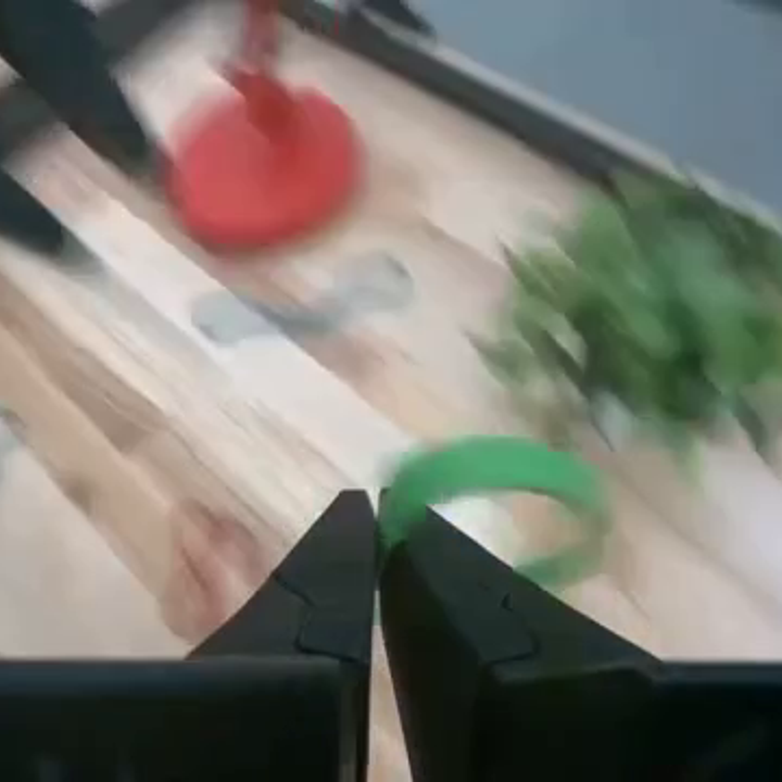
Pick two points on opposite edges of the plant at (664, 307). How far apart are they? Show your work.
Real size ≈ 11.0 cm
Edges: (645, 428), (685, 186)
Apparent size = √((685 − 645)² + (428 − 186)²) = 245 px
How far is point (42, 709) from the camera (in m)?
0.04
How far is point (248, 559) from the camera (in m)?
0.42
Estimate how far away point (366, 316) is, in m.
0.48
